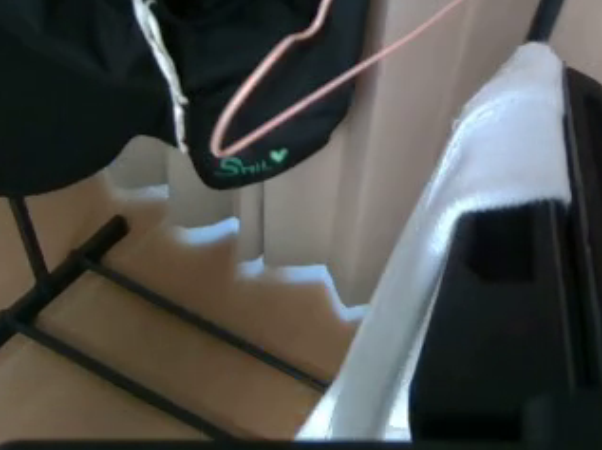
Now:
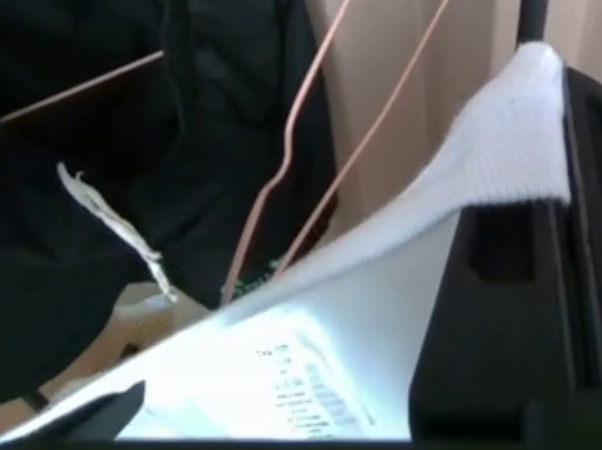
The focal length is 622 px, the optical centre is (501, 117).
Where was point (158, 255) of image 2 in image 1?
[186, 100]
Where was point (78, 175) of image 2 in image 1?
[148, 2]
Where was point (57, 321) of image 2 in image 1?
[85, 127]
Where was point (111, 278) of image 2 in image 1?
[140, 107]
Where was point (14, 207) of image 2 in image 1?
[88, 6]
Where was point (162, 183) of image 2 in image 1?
[210, 39]
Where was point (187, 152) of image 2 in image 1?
[239, 20]
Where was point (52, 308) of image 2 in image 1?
[84, 112]
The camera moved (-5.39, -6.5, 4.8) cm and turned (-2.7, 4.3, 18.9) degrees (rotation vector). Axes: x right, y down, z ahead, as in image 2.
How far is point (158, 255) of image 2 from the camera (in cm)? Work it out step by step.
Same point in image 1: (186, 100)
Lens distortion: small
Corrected for the turn = (186, 100) rotated by (2.7, -4.3, -18.9) degrees = (134, 185)
Shift in y = 185 − 255 = -70 px
Pixels from centre = 185 − 117 = 68 px
Depth = (focal length × move down − pixels from centre × move ahead) / shift = (622 × (-6.5) − 68 × 4.8) / (-70) = (-4043 − 326.4) / (-70) = -4369.4 / (-70) = 62.4 cm
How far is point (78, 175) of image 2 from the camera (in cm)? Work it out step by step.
Same point in image 1: (148, 2)
Lens distortion: small
Corrected for the turn = (148, 2) rotated by (2.7, -4.3, -18.9) degrees = (57, 101)
Shift in y = 101 − 175 = -74 px
Pixels from centre = 101 − 117 = -16 px
Depth = (focal length × move down − pixels from centre × move ahead) / shift = (622 × (-6.5) − (-16) × 4.8) / (-74) = (-4043 − (-76.8)) / (-74) = -3966.2 / (-74) = 53.6 cm
